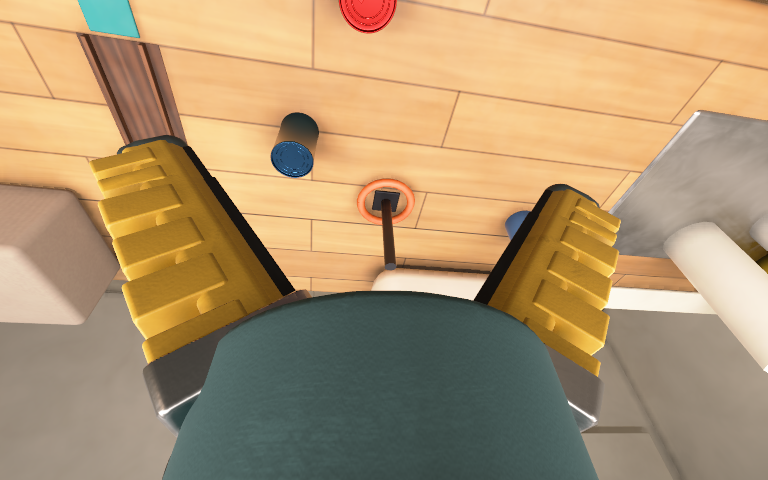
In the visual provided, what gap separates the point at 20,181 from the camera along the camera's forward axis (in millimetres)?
595

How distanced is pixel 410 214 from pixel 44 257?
0.643 meters

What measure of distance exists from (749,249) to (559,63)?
0.782 meters

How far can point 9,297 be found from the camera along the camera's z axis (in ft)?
1.900

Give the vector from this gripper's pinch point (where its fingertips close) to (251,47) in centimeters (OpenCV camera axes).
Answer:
(-17.9, -25.0, 33.9)

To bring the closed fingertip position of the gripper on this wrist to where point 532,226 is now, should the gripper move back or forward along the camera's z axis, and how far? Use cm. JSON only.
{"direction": "back", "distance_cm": 2.1}

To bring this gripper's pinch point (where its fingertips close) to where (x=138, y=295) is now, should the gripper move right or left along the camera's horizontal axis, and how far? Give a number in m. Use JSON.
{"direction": "left", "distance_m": 0.040}

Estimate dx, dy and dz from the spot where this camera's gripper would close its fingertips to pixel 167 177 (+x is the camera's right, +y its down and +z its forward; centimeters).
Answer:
(-5.1, -0.1, -3.5)

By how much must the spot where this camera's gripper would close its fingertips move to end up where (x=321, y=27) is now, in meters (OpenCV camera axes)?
(-0.080, -0.269, 0.325)

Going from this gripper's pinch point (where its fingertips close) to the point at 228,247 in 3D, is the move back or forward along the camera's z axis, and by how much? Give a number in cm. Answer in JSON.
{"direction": "back", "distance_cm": 4.7}

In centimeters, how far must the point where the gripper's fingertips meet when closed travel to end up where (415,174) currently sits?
52.0

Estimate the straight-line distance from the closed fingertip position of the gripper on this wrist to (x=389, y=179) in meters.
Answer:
0.509

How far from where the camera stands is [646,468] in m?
2.057

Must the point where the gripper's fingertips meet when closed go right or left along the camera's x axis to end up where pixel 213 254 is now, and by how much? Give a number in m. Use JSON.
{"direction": "left", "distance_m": 0.032}

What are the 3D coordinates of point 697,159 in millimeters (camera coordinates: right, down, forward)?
(584, -150, 619)

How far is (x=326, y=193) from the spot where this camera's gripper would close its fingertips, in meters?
0.544

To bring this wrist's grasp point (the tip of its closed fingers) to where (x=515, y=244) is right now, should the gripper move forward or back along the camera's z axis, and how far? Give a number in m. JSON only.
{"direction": "back", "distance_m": 0.028}

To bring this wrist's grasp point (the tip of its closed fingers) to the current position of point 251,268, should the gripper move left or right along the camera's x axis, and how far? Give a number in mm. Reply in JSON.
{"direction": "left", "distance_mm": 24}

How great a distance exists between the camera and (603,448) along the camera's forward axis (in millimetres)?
2097

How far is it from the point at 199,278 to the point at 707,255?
3.149 feet
